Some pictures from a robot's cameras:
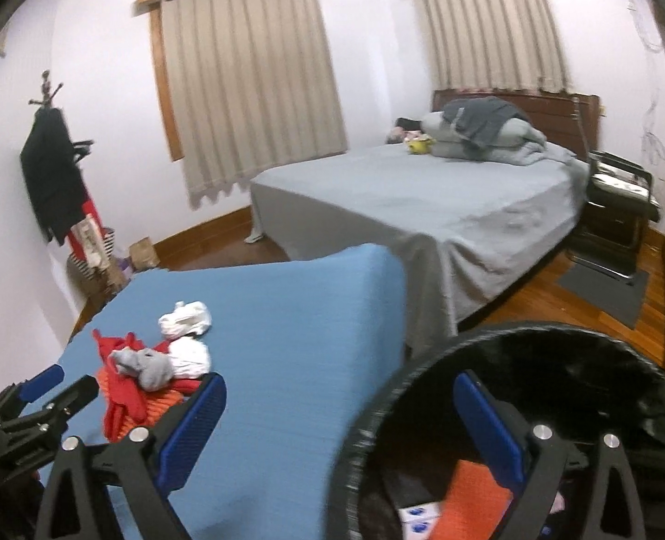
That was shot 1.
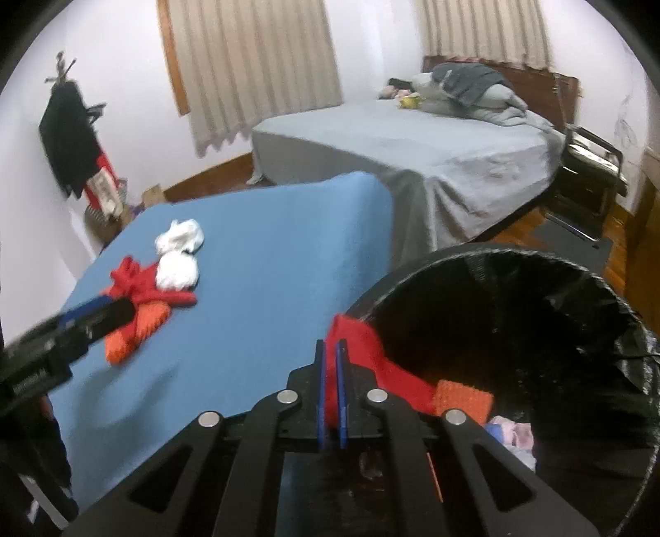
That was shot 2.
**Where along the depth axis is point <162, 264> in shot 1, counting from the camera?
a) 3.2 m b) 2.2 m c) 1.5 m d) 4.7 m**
b)

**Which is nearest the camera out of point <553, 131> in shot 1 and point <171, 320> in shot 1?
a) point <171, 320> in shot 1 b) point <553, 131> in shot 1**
a)

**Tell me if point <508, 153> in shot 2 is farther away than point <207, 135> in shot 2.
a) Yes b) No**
b)

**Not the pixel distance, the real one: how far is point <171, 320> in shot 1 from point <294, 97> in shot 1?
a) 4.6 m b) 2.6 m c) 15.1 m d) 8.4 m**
b)

